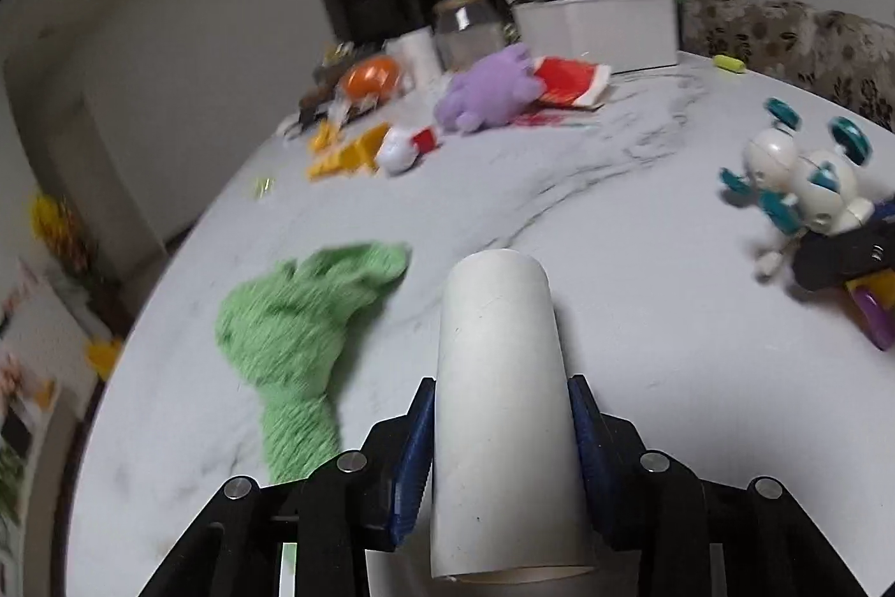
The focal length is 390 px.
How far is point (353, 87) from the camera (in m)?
0.54
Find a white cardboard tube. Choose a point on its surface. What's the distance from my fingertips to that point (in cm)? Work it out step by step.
Where the fingertips would meet: pixel (504, 398), depth ~ 13.1 cm
White cardboard tube: pixel (500, 405), depth ~ 9.2 cm
Forward = object depth - fingertip depth = 9.2 - 13.1 = -3.9 cm
Right of the fingertips ~ -0.1 cm
Down from the fingertips ~ -0.8 cm
Total distance = sqrt(forward**2 + right**2 + down**2) = sqrt((-3.9)**2 + (-0.1)**2 + (-0.8)**2) = 4.0 cm
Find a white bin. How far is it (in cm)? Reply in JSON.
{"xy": [598, 32], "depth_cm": 38.2}
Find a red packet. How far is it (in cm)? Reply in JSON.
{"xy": [567, 80], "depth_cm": 34.1}
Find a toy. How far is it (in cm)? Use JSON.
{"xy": [802, 182], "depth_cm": 11.4}
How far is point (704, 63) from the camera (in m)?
0.43
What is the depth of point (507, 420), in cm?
8.9
